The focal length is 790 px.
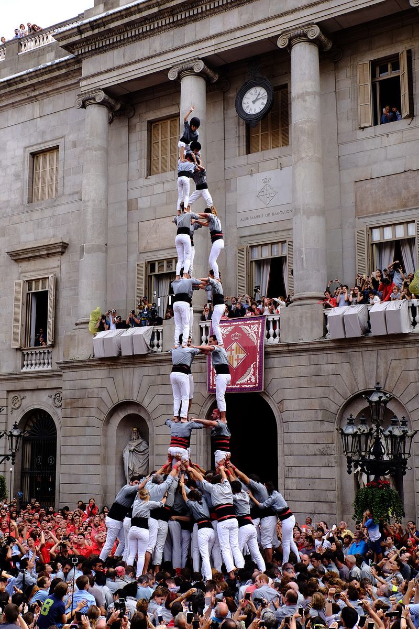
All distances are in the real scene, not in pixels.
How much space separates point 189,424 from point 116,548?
3.35 metres

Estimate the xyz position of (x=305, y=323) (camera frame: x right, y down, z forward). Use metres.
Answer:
(3.09, 0.28, 25.66)

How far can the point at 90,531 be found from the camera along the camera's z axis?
2041 cm

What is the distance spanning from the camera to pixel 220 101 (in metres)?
31.6

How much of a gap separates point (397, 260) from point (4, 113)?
2133 cm

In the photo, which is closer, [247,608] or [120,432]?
[247,608]

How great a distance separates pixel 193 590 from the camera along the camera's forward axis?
12.1m

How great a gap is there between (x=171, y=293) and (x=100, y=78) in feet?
31.4

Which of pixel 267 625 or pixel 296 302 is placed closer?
pixel 267 625

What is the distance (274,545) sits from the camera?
18.6m

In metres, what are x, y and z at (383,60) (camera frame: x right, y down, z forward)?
(6.20, -9.05, 28.28)

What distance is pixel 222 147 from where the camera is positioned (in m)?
31.2

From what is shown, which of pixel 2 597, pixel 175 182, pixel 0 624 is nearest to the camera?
pixel 0 624

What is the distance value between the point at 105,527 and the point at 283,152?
15.5 metres

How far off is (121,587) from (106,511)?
1305 cm

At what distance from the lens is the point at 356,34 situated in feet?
93.5

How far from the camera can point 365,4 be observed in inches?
1051

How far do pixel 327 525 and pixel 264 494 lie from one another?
6.48 metres

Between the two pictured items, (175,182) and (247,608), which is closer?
(247,608)

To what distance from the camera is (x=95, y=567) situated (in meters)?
14.2

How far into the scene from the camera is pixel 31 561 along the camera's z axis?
14984 mm

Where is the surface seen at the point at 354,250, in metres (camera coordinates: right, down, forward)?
(5.07, -2.24, 27.72)

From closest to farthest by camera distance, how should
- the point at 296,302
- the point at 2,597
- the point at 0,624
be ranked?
the point at 0,624 < the point at 2,597 < the point at 296,302
